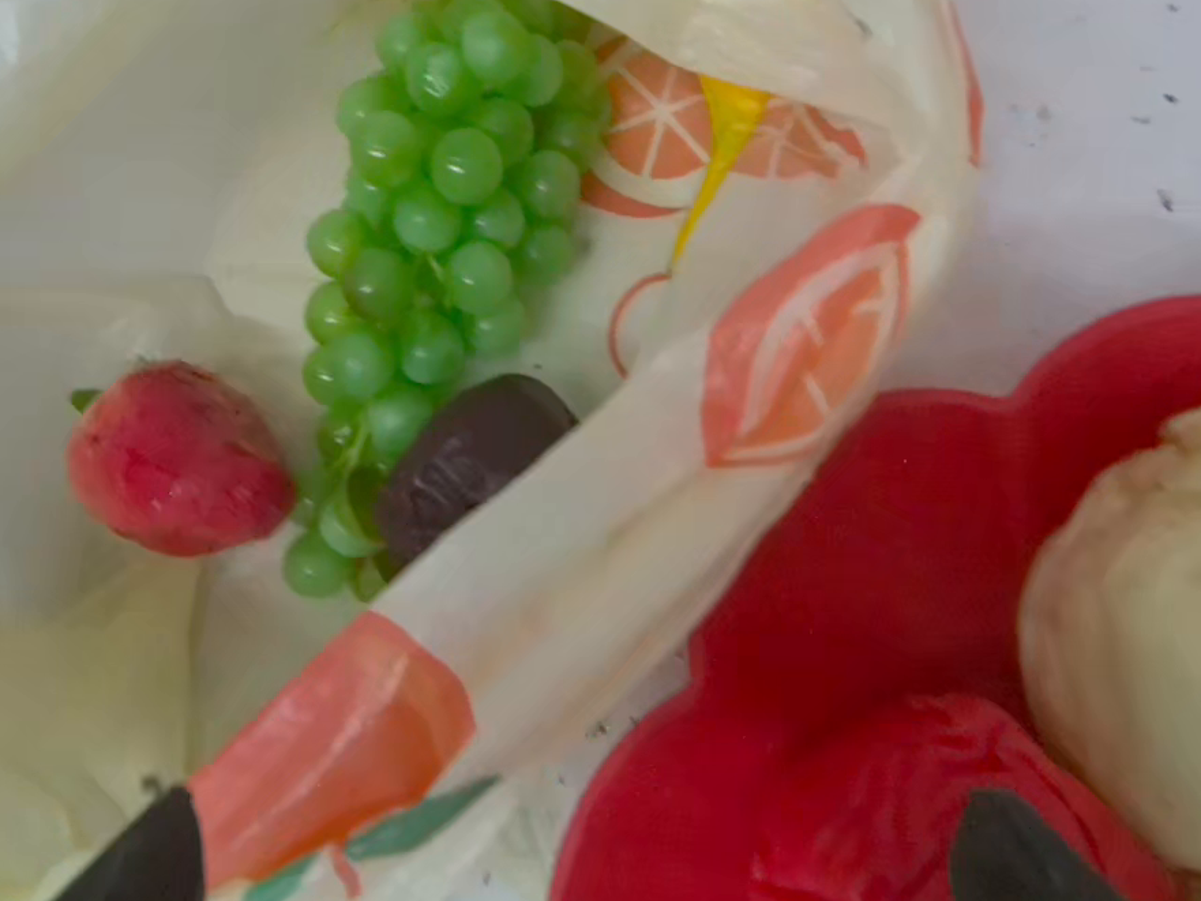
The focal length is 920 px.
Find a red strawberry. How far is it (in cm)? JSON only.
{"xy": [175, 453], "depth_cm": 23.4}
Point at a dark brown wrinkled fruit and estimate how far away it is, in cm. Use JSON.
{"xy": [457, 440], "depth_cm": 21.3}
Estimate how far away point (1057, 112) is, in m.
0.266
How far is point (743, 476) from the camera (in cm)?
15.9
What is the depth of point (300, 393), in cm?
28.0
